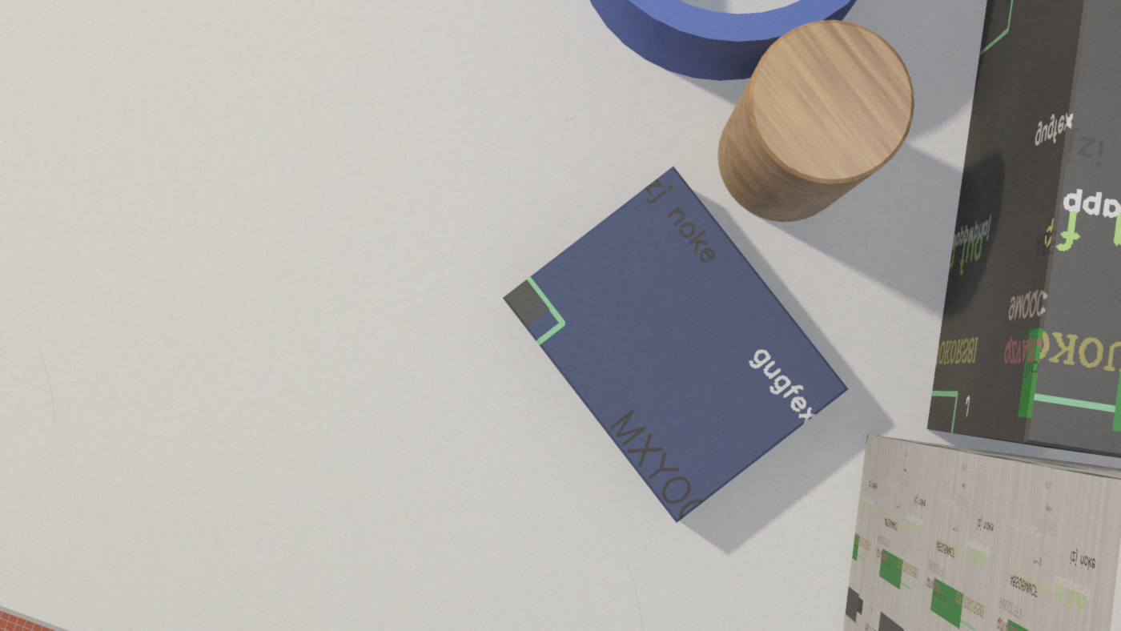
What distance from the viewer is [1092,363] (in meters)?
0.319

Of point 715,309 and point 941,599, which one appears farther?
point 715,309

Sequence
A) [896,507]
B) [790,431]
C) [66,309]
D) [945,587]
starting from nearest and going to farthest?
[945,587], [896,507], [790,431], [66,309]

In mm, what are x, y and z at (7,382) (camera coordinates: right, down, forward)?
(-168, 20, 417)

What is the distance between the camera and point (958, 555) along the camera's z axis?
0.298m

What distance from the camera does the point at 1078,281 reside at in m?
0.320

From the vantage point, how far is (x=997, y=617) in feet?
0.874

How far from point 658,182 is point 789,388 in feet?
0.229

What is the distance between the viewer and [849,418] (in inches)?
16.19

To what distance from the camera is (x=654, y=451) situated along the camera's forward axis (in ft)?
1.281

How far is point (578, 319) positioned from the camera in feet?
1.289

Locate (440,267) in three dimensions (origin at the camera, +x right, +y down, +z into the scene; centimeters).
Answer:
(-3.6, -1.4, 41.6)

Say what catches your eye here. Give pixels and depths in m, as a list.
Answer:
- cylinder (815, 120): 0.334 m

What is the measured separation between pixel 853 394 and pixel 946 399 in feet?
0.098

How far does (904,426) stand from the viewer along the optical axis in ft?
1.348

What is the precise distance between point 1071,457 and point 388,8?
0.247m

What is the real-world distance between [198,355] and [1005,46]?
253 millimetres

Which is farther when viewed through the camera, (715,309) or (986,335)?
(715,309)
